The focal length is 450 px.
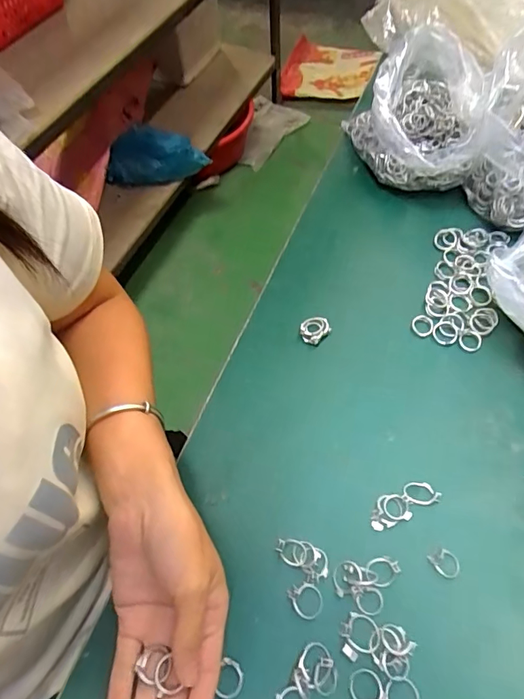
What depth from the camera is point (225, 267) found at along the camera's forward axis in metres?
1.378

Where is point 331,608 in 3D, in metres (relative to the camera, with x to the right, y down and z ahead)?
(0.048, 0.177, 0.308)

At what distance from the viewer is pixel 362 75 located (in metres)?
1.566

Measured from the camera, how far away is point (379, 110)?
46.7 cm

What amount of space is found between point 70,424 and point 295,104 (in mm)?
1774

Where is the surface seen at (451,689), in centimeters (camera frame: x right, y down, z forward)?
(12.1, 21.7, 28.8)

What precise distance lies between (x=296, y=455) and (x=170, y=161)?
105.9 centimetres

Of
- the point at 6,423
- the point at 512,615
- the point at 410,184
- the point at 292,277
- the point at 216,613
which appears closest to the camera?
the point at 6,423

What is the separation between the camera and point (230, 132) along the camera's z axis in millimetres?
1356

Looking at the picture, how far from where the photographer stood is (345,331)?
42.9 cm

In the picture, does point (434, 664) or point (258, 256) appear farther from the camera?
point (258, 256)

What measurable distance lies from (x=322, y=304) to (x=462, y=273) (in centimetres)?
14.7

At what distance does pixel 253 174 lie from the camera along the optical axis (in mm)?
1660

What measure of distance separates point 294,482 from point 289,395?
0.075 metres

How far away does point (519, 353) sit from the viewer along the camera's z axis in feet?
1.346

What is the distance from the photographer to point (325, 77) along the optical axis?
1.718 meters

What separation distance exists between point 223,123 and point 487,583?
1.390m

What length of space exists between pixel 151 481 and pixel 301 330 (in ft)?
0.645

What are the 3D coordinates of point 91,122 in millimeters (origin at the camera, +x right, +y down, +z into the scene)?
(-477, -637, 1262)

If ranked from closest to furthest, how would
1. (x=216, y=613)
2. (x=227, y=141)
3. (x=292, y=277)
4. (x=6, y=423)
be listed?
(x=6, y=423) < (x=216, y=613) < (x=292, y=277) < (x=227, y=141)

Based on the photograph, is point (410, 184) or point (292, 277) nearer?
point (292, 277)

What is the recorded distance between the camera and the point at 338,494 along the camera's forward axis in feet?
1.146

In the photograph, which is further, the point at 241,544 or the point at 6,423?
the point at 241,544
